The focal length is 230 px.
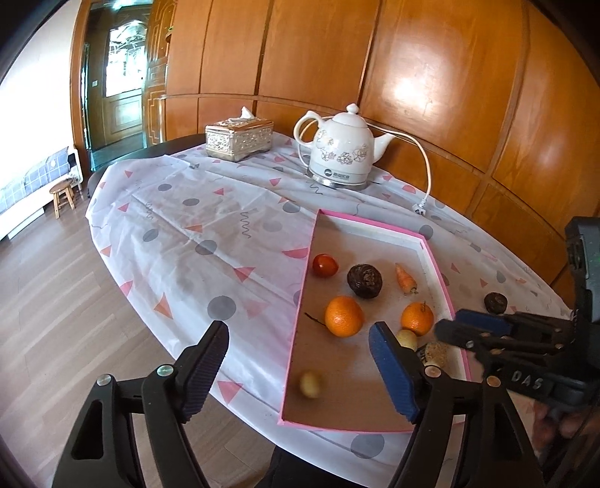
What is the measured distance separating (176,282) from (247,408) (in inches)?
6.48

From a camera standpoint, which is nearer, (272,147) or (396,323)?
(396,323)

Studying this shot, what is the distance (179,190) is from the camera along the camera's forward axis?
40.9 cm

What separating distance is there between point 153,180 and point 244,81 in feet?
1.740

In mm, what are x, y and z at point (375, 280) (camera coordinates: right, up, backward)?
(90, -22, -261)

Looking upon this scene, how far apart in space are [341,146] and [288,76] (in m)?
0.379

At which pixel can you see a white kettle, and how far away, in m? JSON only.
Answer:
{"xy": [343, 156], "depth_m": 0.451}

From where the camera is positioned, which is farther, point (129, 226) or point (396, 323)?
point (129, 226)

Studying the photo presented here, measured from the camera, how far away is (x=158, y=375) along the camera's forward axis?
6.5 cm

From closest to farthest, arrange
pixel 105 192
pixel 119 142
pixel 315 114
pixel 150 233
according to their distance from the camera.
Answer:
pixel 150 233, pixel 105 192, pixel 315 114, pixel 119 142

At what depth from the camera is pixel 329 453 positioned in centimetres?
15.2

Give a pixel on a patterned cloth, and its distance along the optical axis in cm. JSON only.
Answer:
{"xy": [188, 233], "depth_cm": 31.2}

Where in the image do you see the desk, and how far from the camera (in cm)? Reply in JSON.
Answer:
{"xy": [210, 240], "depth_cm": 30.7}

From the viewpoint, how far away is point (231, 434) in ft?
1.732

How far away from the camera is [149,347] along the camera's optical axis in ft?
2.254

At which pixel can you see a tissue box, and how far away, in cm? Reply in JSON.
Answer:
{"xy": [239, 138], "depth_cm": 51.6}

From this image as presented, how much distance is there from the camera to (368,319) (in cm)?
24.7

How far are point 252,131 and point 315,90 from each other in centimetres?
23.8

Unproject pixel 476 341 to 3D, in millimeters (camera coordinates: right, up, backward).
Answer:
(122, -54, -116)

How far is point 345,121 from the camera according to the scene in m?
0.433

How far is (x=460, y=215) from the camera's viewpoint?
1.575ft
